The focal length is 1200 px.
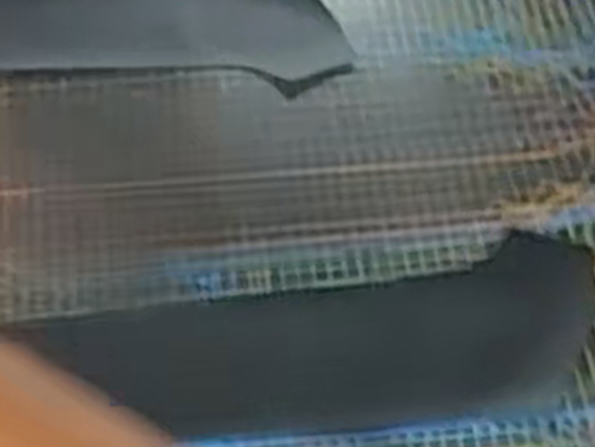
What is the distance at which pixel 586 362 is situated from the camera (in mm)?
728

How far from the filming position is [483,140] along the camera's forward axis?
80.9cm

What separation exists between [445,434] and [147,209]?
0.227 m

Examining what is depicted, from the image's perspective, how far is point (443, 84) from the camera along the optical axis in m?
0.830

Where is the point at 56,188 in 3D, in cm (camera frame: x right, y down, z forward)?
(-15.2, -2.2, 74.7)

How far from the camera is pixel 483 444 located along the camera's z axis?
701 millimetres

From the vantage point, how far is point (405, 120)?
804 millimetres

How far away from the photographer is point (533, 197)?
0.789 m

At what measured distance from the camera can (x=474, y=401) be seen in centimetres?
70.8

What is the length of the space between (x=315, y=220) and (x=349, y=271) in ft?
0.126

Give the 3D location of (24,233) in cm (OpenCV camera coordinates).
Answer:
(-17.0, 0.6, 73.5)

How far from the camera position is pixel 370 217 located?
0.763 meters

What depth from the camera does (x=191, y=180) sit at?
0.756 meters

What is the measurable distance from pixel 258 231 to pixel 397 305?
0.096 metres

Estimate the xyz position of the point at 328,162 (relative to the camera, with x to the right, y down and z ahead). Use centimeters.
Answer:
(1.9, -3.9, 77.3)
